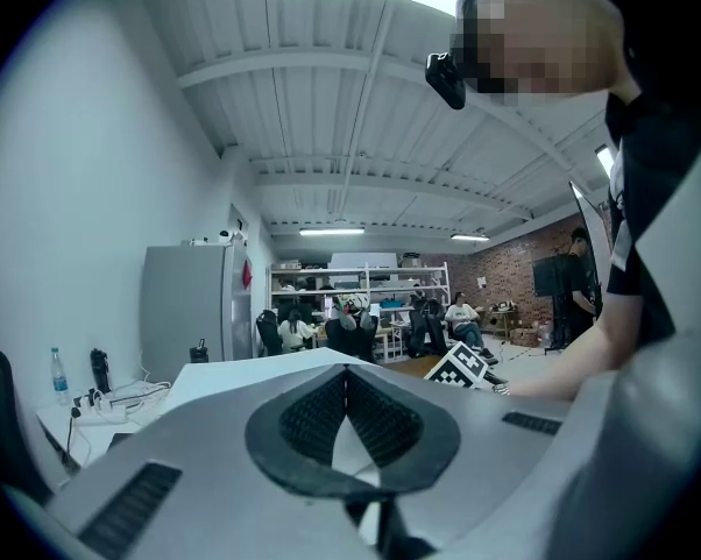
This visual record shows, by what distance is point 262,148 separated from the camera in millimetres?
1588

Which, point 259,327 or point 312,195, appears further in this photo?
point 312,195

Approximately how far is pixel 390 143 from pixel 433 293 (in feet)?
11.544

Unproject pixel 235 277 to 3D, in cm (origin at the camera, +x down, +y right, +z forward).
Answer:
(-1.3, -61.0, 83.2)

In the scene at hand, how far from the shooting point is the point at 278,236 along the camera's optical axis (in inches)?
146.87

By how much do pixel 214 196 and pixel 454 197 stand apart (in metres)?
3.191

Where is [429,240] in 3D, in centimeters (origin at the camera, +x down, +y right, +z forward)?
(-100.0, 199.0, 420.7)

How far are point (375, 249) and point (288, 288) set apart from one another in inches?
83.03

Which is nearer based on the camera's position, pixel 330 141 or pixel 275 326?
pixel 330 141

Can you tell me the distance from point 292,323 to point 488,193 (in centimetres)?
389.2

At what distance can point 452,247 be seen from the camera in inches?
168.65

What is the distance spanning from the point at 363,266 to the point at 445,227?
7.255ft

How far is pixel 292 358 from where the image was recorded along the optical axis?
1.606ft

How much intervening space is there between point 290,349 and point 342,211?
8.069 ft

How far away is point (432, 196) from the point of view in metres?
2.487

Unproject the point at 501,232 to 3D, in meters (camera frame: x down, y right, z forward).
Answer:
(-1.193, 3.794, 3.599)

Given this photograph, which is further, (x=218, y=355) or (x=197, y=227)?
(x=197, y=227)

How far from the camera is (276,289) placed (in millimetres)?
3268

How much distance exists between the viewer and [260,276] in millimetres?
2835

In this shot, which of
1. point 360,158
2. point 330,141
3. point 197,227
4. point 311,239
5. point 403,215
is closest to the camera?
point 197,227

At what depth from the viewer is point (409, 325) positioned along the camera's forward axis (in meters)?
2.988

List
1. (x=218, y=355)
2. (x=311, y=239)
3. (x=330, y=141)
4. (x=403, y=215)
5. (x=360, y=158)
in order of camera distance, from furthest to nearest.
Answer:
(x=311, y=239)
(x=403, y=215)
(x=360, y=158)
(x=330, y=141)
(x=218, y=355)

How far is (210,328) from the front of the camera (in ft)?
2.299
